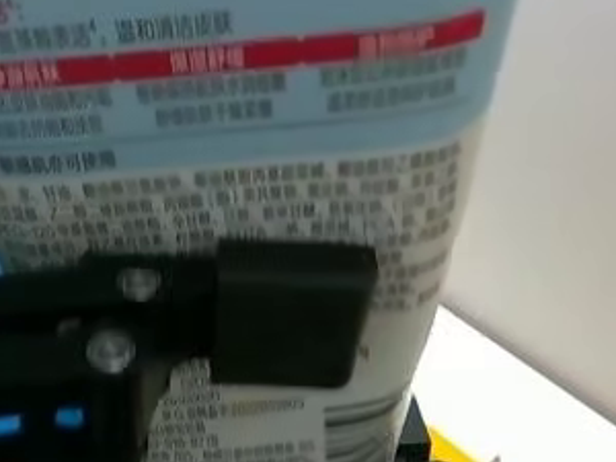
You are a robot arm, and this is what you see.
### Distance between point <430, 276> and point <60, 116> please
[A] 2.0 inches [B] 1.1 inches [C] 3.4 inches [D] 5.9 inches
A

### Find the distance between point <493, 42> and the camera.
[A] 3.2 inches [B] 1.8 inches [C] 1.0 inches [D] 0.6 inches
A

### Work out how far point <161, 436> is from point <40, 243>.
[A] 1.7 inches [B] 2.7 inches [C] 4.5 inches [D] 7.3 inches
A

